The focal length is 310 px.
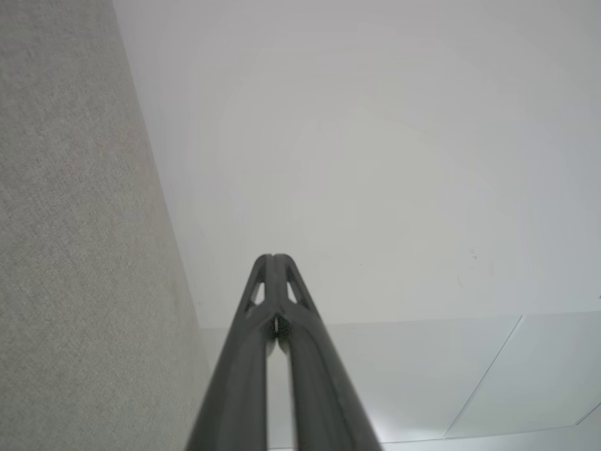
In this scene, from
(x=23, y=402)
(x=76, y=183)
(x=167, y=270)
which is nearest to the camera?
(x=23, y=402)

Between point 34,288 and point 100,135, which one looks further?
point 100,135

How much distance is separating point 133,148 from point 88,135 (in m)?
0.084

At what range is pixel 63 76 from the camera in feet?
0.669

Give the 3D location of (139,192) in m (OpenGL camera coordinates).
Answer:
(-0.177, 0.036, -0.324)

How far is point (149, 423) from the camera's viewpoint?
0.325 meters

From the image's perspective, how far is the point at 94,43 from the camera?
249 millimetres

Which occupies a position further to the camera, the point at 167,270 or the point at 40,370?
the point at 167,270

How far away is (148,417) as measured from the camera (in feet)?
1.058

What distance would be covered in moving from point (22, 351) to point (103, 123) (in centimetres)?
19.2

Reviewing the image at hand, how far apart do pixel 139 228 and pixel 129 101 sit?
14.2cm

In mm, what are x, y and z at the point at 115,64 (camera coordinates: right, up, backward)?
(-188, 165, -289)

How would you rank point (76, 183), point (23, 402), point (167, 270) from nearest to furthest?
point (23, 402), point (76, 183), point (167, 270)

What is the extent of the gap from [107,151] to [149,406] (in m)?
0.275

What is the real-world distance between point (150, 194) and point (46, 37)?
0.194 meters

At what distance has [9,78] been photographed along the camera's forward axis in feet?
0.509

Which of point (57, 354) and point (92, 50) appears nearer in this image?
point (57, 354)

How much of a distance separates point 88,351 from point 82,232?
0.303ft

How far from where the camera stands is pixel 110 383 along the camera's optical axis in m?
0.252

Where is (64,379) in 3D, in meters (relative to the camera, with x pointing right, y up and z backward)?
(-0.161, -0.106, -0.195)

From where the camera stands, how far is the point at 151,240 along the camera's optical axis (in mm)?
355

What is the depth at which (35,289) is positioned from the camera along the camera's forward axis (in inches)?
6.79

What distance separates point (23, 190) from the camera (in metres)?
0.164
